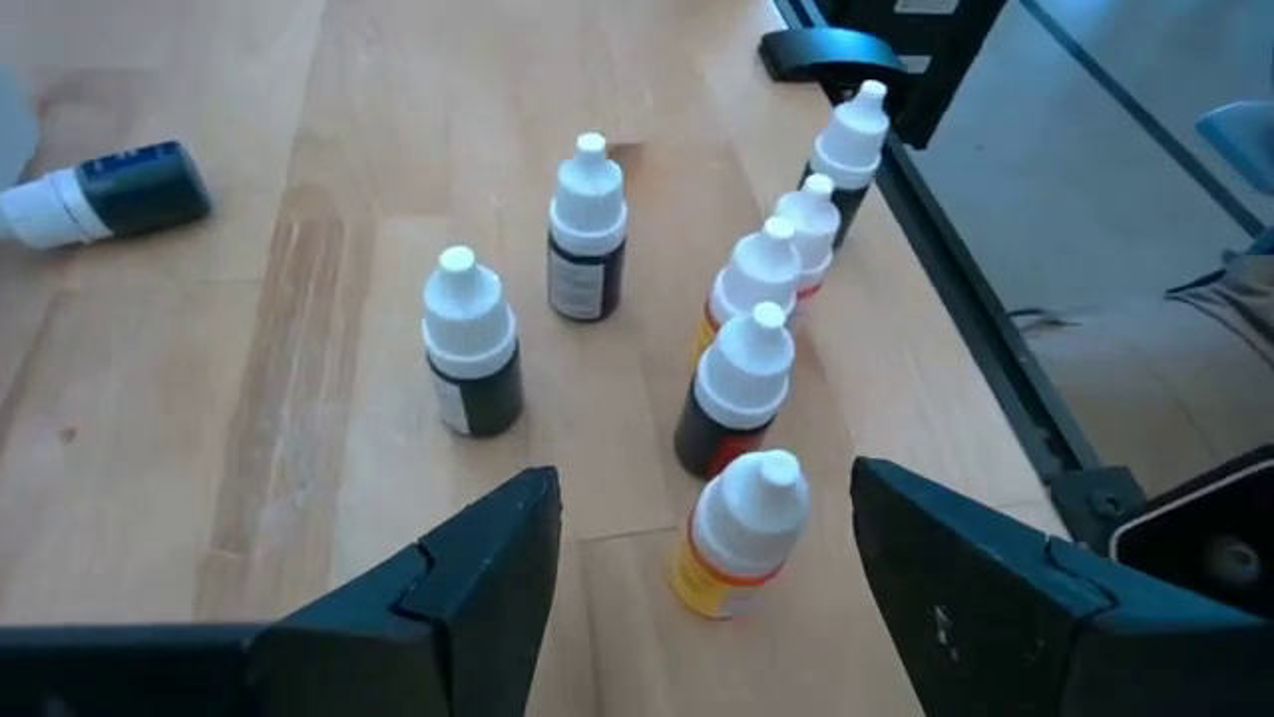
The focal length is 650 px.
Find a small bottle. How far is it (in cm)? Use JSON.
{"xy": [466, 325], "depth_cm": 11.7}
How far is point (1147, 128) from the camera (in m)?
1.821
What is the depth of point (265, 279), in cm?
16.6
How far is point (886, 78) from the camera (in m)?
0.255
